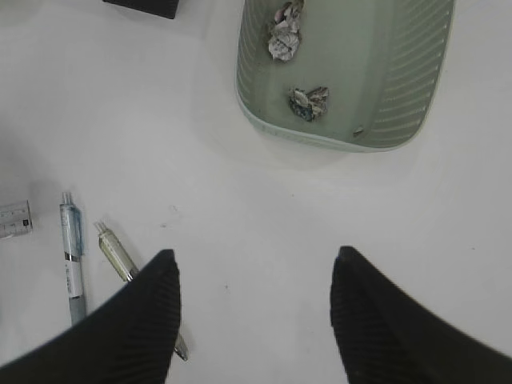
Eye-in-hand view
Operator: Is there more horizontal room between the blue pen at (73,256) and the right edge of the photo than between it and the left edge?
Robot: yes
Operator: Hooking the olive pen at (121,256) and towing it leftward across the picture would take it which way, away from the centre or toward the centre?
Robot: away from the centre
